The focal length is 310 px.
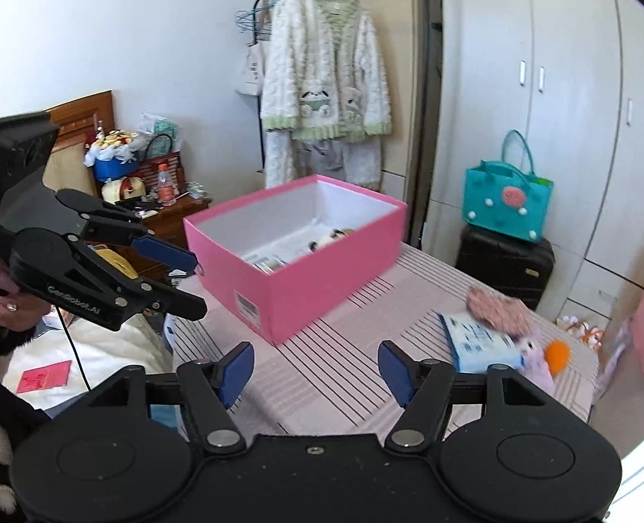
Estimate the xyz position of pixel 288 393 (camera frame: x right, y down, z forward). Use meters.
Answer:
(-0.035, 0.141, 0.312)

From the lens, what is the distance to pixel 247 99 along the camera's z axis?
58.87 inches

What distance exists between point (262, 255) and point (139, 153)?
1.02 m

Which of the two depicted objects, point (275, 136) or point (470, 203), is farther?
point (275, 136)

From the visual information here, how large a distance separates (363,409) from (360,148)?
1.27 m

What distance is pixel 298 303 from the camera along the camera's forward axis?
365 millimetres

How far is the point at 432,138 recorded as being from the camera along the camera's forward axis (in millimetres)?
1185

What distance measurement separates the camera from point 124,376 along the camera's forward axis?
2.84 inches

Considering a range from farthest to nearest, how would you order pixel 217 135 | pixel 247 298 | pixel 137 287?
pixel 217 135 > pixel 247 298 > pixel 137 287

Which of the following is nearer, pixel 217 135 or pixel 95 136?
pixel 95 136

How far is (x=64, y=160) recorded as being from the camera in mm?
912

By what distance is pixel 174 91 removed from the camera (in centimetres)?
122.1

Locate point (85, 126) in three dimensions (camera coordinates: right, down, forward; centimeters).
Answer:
(-102.2, -61.2, 97.6)

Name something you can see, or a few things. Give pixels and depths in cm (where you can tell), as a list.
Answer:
- blue packet (478, 342): 32.7 cm
- lilac plush (537, 356): 30.2 cm
- pink box (294, 256)
- pink fabric pouch (497, 310): 35.1 cm
- striped table (353, 344): 37.7 cm

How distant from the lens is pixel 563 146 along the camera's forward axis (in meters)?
0.79

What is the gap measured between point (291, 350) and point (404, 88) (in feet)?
4.14

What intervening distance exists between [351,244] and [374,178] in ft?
3.72

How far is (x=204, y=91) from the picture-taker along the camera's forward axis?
132.5 cm
